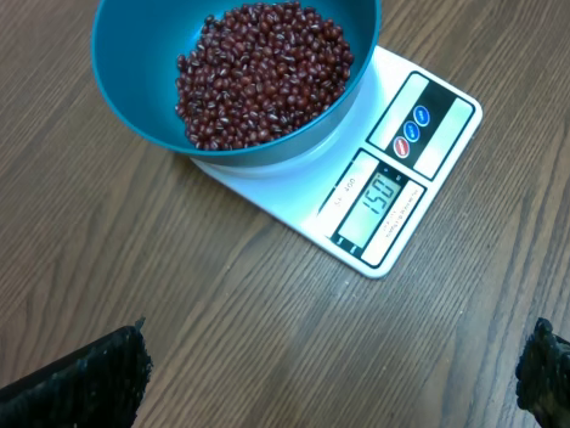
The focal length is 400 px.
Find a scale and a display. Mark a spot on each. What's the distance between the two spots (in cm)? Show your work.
Scale: pixel (349, 192), depth ≈ 27.7 cm
Display: pixel (379, 195), depth ≈ 27.6 cm
Difference across the image ≈ 2.1 cm
Depth difference = 27.7 − 27.6 = 0.1 cm
Total distance = √(difference across the image² + depth difference²) = √(2.1² + 0.1²) = 2.1 cm
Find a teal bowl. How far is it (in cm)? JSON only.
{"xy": [150, 20], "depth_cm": 26.1}
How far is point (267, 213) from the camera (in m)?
0.283
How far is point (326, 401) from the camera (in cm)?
26.0
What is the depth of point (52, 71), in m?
0.354
